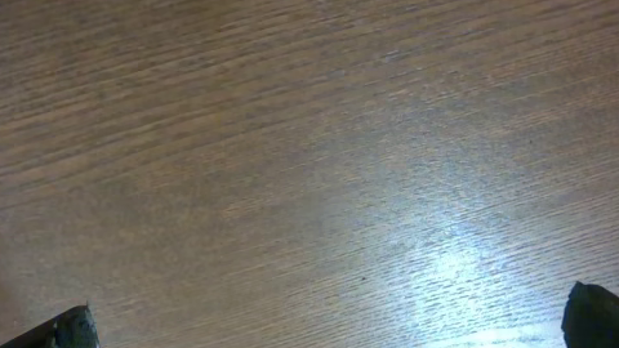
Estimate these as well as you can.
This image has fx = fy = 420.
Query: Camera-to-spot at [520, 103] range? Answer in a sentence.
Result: Relative to the camera, the spot at [520, 103] sits at a depth of 20.3cm.
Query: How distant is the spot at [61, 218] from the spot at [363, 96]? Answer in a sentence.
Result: A straight line from the spot at [363, 96] to the spot at [61, 218] would be 14.9cm long.
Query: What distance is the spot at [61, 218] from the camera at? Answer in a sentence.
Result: The distance from the camera to the spot at [61, 218] is 18.8cm.
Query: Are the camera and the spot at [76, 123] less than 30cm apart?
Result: yes
